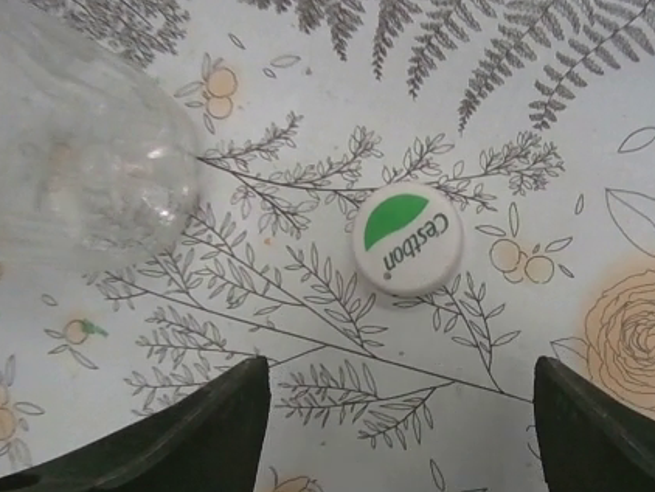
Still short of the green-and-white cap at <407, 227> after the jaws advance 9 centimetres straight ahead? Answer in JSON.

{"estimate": false}

